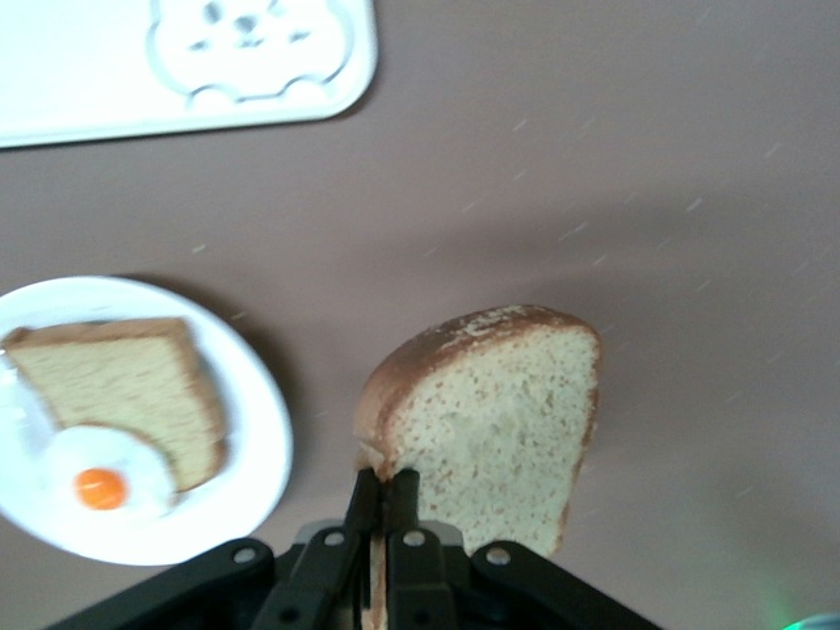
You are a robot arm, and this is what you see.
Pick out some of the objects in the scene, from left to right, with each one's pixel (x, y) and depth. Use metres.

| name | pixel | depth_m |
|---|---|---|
| white tray | [79, 70] | 0.292 |
| fried egg | [93, 475] | 0.349 |
| white plate | [255, 475] | 0.358 |

